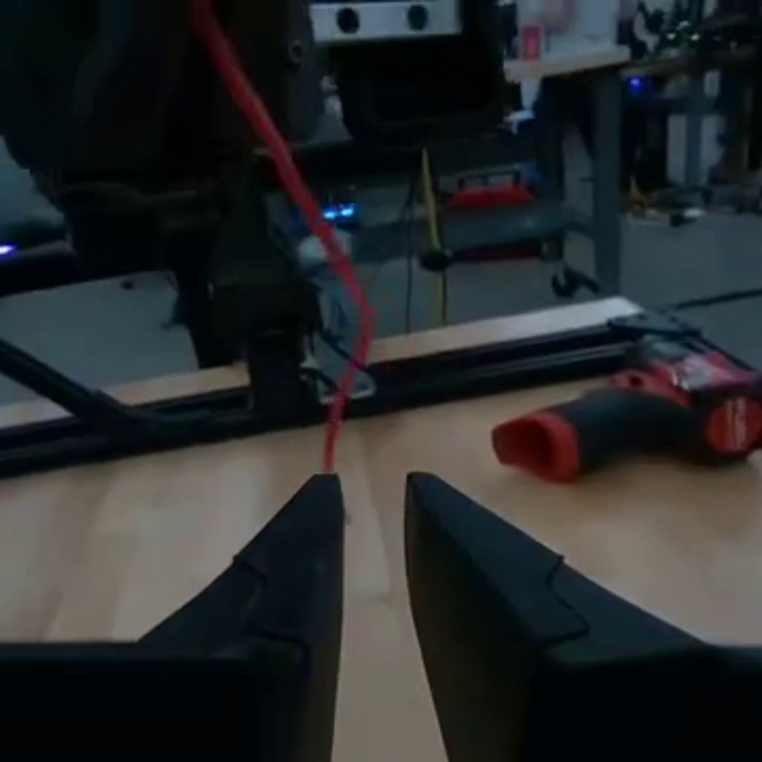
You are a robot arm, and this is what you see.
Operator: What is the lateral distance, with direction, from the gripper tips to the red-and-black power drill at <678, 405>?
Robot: 9.3 inches to the right, more or less.
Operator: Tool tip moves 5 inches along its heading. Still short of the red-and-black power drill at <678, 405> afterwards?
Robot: yep
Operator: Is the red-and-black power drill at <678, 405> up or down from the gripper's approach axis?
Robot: Move the gripper down.
